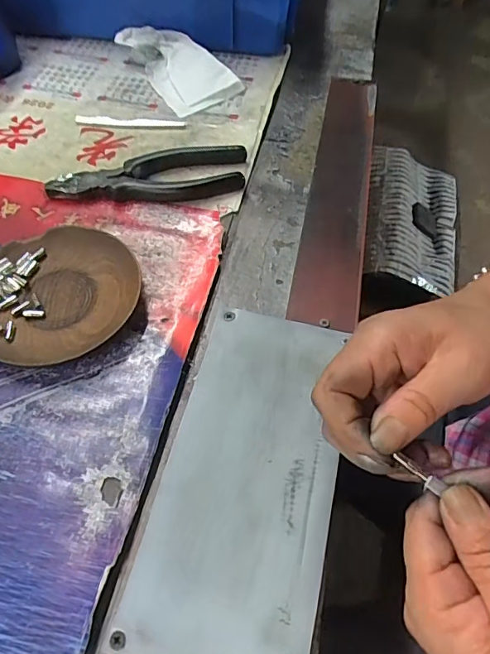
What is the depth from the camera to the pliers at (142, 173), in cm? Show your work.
Edge pixels: (44, 184), (245, 162)
Real size across the line of sight ≈ 17.2 cm
Size in the image = √((245 − 44)² + (184 − 162)²) = 202 px
Focal length ≈ 470 px
Depth = focal length × real size ÷ size in the image = 470 × 17.2 ÷ 202 = 40.0 cm
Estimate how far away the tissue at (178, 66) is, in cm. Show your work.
Edge pixels: (131, 27), (204, 110)
Real size across the line of sight ≈ 11.5 cm
Size in the image = √((204 − 131)² + (110 − 27)²) = 111 px
Depth = focal length × real size ÷ size in the image = 470 × 11.5 ÷ 111 = 48.7 cm
